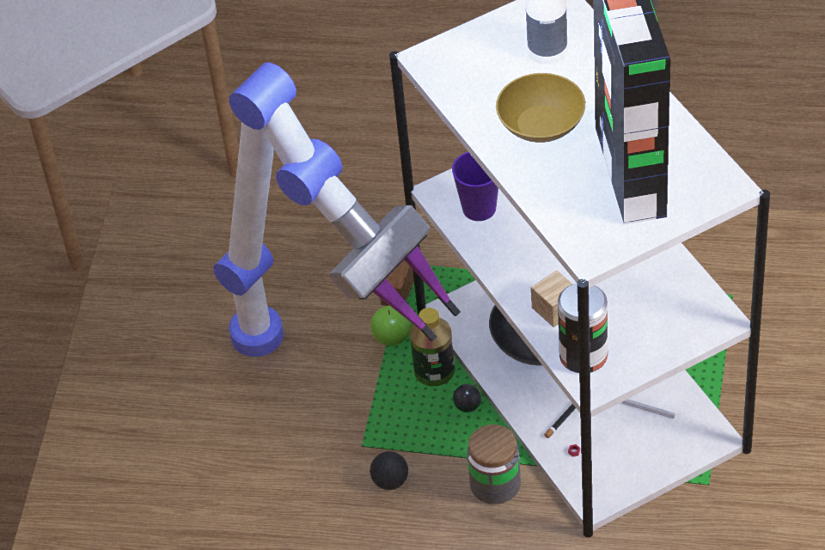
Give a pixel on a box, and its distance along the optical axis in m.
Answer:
(632, 105), 2.758 m

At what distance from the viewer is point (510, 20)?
317.8 centimetres

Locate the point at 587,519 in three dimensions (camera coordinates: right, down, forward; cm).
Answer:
(24.8, 34.6, 325.6)

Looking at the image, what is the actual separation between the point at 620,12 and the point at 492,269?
589 mm

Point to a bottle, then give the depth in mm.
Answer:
[434,353], 3425 mm

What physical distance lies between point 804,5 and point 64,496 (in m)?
2.17

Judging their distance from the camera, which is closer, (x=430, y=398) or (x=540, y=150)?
(x=540, y=150)

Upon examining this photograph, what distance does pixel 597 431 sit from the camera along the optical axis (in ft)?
11.13

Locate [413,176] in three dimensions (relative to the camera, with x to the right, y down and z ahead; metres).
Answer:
(0.003, -0.198, 4.623)

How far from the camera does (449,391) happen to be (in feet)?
11.41

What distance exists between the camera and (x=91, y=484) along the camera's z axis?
341.6cm

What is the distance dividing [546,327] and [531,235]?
0.17 m

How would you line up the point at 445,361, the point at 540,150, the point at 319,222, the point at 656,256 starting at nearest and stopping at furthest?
the point at 540,150 → the point at 656,256 → the point at 445,361 → the point at 319,222

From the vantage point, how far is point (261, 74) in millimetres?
3061

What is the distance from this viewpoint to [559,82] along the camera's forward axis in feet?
10.01

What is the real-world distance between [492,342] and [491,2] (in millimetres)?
1579

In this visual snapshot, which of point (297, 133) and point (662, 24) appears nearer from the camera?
point (297, 133)

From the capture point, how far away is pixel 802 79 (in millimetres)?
4721

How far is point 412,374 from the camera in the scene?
3504mm
